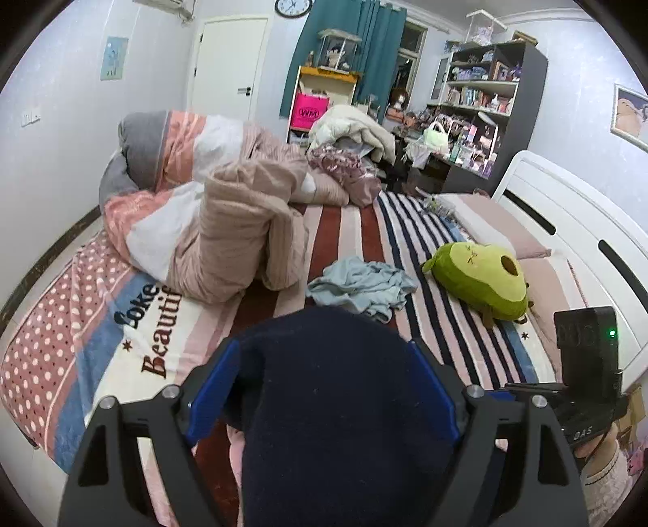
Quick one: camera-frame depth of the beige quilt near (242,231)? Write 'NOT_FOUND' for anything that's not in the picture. 360 millimetres
